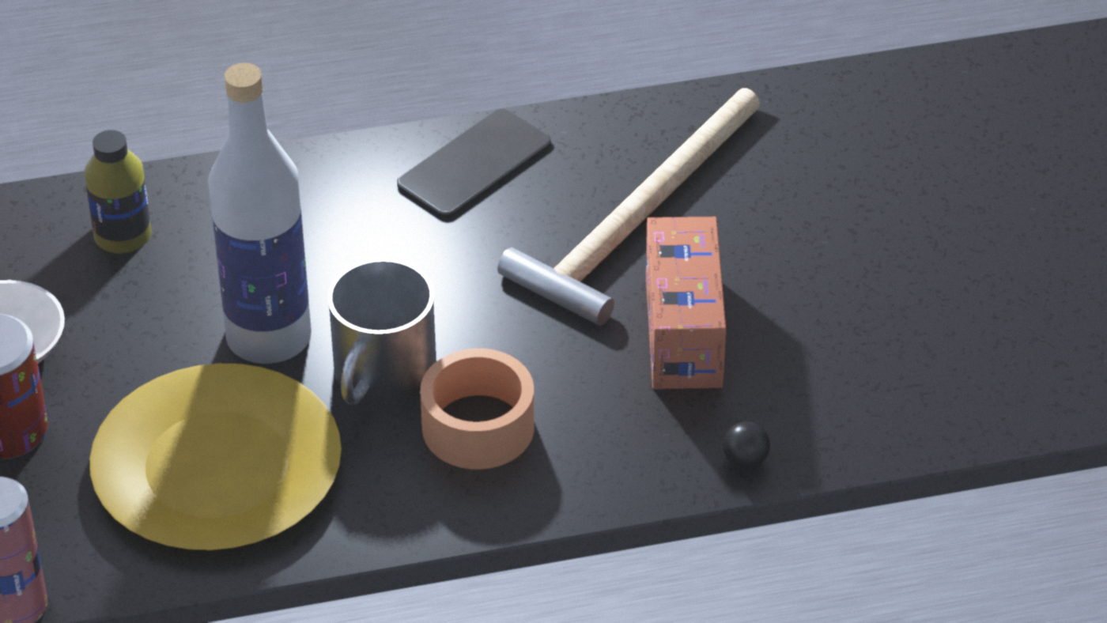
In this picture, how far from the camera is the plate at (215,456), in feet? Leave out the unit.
8.4

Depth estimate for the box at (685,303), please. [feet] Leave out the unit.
8.5

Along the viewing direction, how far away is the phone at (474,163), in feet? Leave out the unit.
9.2

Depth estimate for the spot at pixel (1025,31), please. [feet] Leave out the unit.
9.7

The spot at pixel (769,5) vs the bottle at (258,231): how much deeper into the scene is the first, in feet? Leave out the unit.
5.8

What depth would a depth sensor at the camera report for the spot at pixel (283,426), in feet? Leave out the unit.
8.4

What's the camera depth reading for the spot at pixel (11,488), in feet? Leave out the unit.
7.7

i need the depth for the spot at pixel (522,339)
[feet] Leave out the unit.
8.7

